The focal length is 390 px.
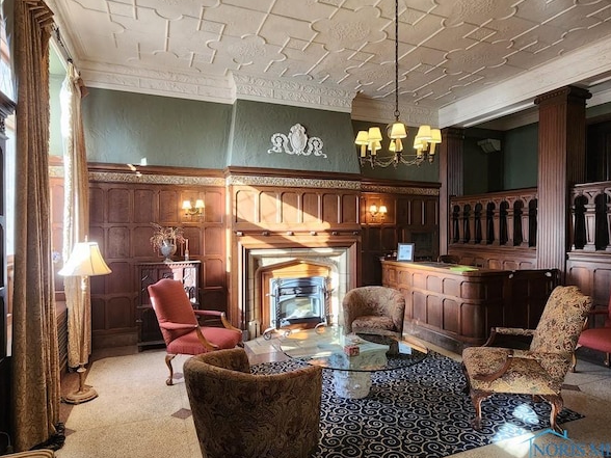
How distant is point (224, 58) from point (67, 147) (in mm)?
2285

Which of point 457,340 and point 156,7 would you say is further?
point 457,340

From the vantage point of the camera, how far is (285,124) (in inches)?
246

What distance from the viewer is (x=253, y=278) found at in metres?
6.03

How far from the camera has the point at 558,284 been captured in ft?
18.0

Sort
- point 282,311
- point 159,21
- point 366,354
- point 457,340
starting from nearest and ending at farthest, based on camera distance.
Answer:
1. point 366,354
2. point 159,21
3. point 457,340
4. point 282,311

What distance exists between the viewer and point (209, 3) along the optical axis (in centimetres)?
398

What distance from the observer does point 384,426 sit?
10.7 feet

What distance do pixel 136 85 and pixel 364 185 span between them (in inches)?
158

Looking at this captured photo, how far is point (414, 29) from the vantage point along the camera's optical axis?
14.8 feet

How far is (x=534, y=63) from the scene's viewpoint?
5533 millimetres

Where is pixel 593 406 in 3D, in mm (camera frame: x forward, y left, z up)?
(3609, -2666, -1643)

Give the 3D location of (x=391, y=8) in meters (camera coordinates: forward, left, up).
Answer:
(4.09, -0.90, 2.30)

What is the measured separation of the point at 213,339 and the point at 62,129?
9.87 feet

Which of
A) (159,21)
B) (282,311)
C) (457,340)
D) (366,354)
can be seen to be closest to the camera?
(366,354)

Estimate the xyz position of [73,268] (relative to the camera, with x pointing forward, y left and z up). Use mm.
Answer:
(3460, 2050, -349)

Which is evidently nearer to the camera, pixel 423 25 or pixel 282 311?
pixel 423 25

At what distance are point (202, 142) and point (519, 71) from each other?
4.88m

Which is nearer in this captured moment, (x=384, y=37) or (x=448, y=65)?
(x=384, y=37)

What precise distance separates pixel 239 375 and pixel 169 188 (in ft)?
14.0

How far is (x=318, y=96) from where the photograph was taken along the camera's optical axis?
21.0 ft

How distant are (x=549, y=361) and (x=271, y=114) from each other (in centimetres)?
485

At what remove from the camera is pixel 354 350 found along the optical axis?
3679mm
